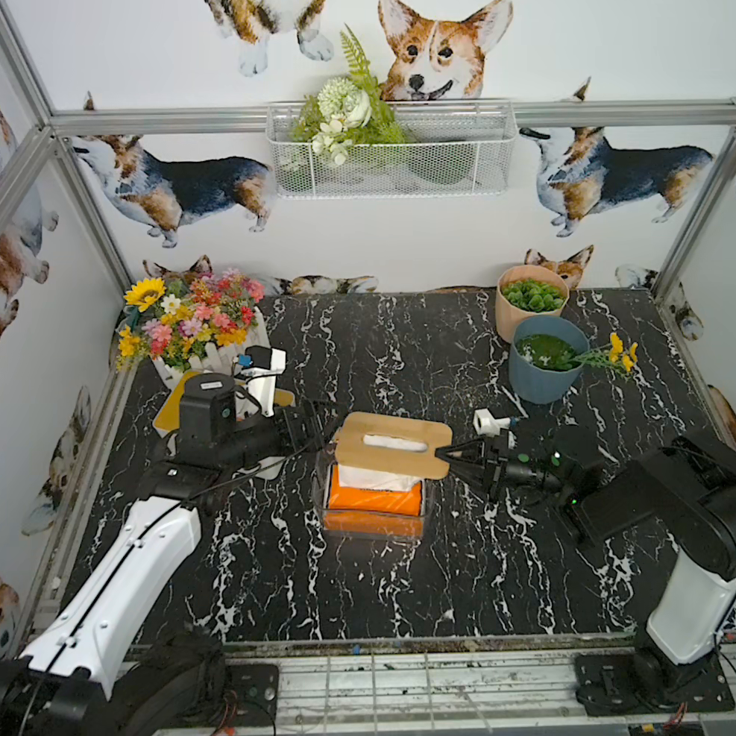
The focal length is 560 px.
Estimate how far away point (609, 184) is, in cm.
107.2
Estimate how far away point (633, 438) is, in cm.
100.5
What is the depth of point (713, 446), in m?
0.56
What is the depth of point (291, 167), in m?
0.89
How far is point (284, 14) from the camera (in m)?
0.84
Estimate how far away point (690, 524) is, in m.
0.52
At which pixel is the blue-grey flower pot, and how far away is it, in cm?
(543, 364), 103.1 cm
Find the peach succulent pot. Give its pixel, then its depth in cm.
(521, 291), 106.9 cm
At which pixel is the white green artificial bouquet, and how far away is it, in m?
(344, 112), 0.801 m
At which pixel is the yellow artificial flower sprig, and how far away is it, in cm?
(611, 356), 93.5 cm
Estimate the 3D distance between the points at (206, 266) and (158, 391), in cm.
29.8
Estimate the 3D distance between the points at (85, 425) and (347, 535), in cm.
56.6
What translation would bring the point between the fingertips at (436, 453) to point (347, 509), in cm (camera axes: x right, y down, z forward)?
-13.4, 9.0, 2.0
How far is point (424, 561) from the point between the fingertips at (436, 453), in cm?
18.2
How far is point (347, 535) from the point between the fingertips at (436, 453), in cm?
20.8
